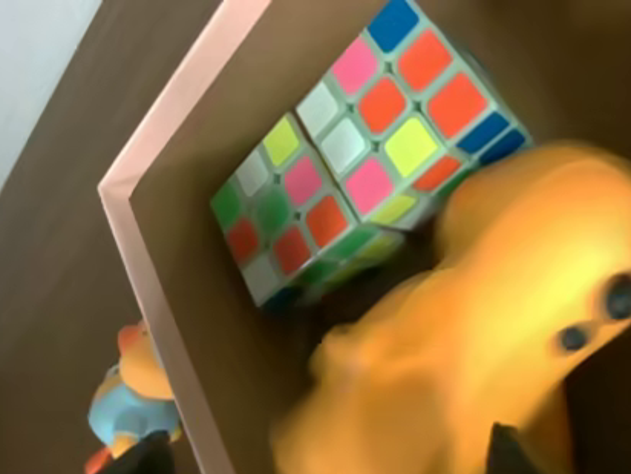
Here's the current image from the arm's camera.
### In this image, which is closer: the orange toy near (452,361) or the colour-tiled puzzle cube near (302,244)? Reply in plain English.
In this photo, of the orange toy near (452,361) and the colour-tiled puzzle cube near (302,244), the one closer to the camera is the orange toy.

